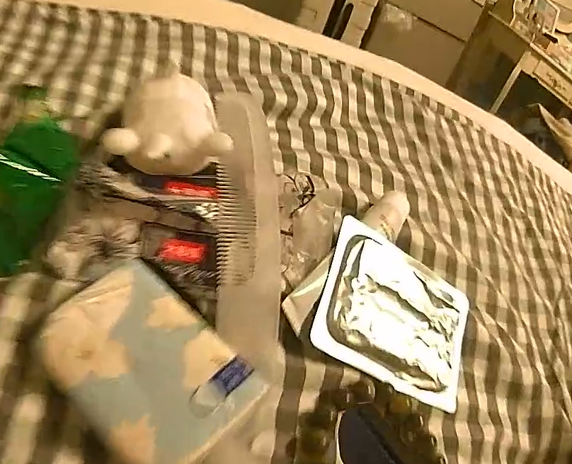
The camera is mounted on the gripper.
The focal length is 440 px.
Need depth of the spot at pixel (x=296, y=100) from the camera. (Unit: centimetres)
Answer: 32
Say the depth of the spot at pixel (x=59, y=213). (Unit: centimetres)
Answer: 16
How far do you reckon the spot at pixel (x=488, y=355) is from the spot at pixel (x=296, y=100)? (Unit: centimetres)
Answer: 22
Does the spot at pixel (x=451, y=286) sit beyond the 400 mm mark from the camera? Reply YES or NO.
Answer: NO.
